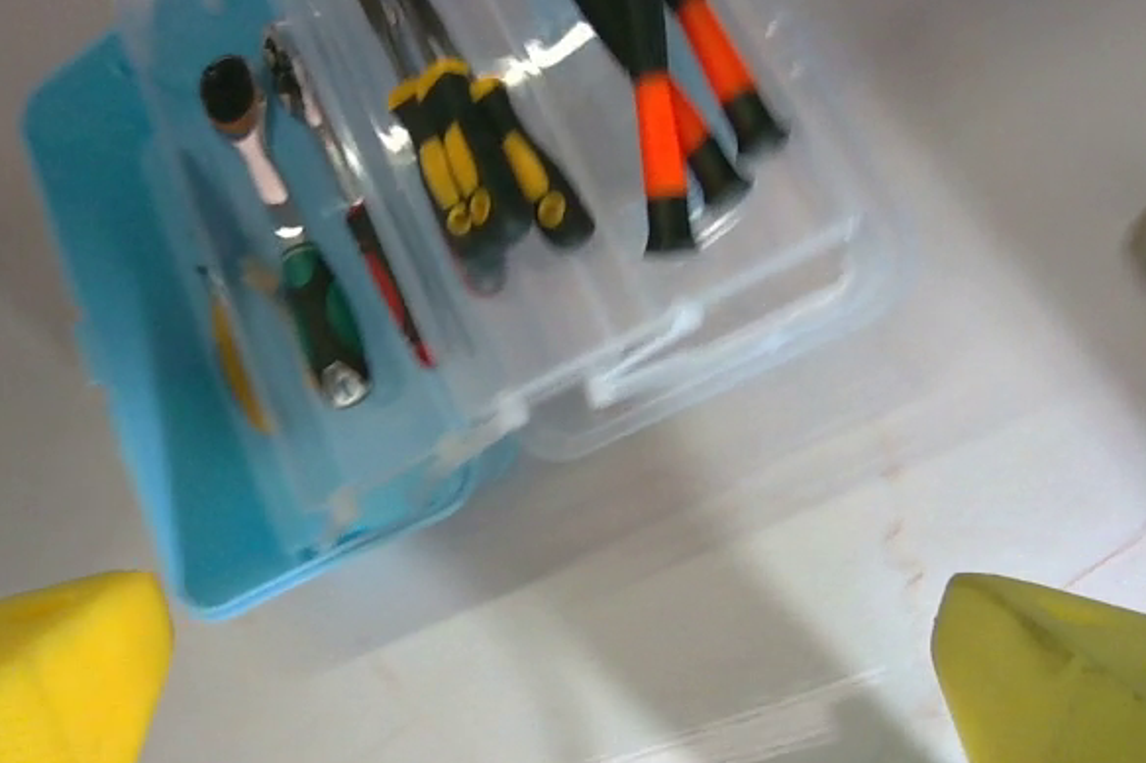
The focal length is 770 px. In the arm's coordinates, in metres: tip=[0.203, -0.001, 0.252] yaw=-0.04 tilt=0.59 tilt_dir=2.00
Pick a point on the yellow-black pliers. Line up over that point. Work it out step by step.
Yellow-black pliers: at (477, 161)
Spot straight below the gripper: (714, 447)
Offset right in the image ≈ -0.057 m
Offset up in the image ≈ 0.092 m
Image right, in the arm's axes = (cos(yaw), sin(yaw)) = (cos(-0.04), sin(-0.04)) = (0.999, -0.040)
Image up, in the arm's axes = (-sin(yaw), cos(yaw)) = (0.040, 0.999)
Move = offset right × image right + offset up × image up = -0.057 × (0.999, -0.040) + 0.092 × (0.040, 0.999) = (-0.053, 0.094) m
Target = tip + move = (0.203, -0.001) + (-0.053, 0.094) = (0.150, 0.093) m
Length of the move = √((-0.053)² + 0.094²) = 0.108 m
Already lined up (within 0.02 m)? 0.108 ≥ 0.02, so no
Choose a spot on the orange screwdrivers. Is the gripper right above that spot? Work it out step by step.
Orange screwdrivers: at (674, 83)
Spot straight below the gripper: (714, 447)
Offset right in the image ≈ -0.002 m
Offset up in the image ≈ 0.113 m
Image right, in the arm's axes = (cos(yaw), sin(yaw)) = (cos(-0.04), sin(-0.04)) = (0.999, -0.040)
Image up, in the arm's axes = (-sin(yaw), cos(yaw)) = (0.040, 0.999)
Move = offset right × image right + offset up × image up = -0.002 × (0.999, -0.040) + 0.113 × (0.040, 0.999) = (0.003, 0.113) m
Target = tip + move = (0.203, -0.001) + (0.003, 0.113) = (0.206, 0.112) m
Length of the move = √(0.003² + 0.113²) = 0.113 m
Lined up (within 0.02 m)? 0.113 ≥ 0.02, so no
